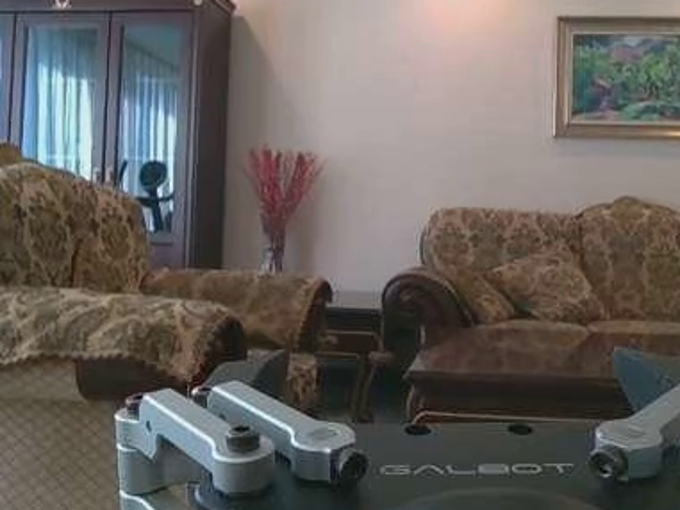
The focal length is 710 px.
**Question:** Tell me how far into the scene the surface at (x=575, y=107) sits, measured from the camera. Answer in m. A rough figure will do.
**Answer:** 3.4

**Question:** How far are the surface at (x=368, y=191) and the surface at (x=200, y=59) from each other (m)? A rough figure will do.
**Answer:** 1.0

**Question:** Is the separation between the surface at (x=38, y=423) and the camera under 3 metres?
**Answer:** Yes

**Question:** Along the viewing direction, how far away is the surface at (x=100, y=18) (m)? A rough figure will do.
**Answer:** 3.5

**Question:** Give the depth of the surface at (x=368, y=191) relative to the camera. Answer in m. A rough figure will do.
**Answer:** 3.6

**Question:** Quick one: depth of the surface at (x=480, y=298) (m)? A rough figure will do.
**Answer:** 2.8

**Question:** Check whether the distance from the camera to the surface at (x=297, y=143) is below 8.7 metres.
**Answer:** Yes

